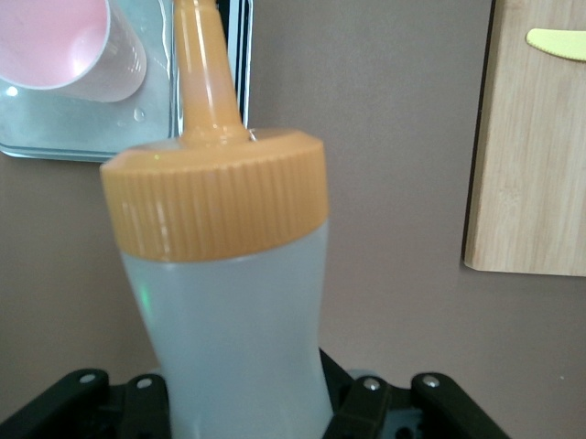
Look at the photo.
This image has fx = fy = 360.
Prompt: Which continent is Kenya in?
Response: Africa

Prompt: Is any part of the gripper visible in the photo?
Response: Yes, its black fingers show at the bottom.

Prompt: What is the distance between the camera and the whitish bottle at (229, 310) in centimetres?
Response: It's roughly 8.2 cm from the lens.

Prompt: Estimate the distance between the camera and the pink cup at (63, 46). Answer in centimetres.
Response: It's roughly 23.5 cm from the lens.

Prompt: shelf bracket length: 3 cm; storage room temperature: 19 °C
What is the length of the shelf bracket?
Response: 3 cm

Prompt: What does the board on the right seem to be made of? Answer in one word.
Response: Wood

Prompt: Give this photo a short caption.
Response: Squeeze bottle held by a gripper

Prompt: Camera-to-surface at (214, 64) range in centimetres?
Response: 16.0 cm or so.

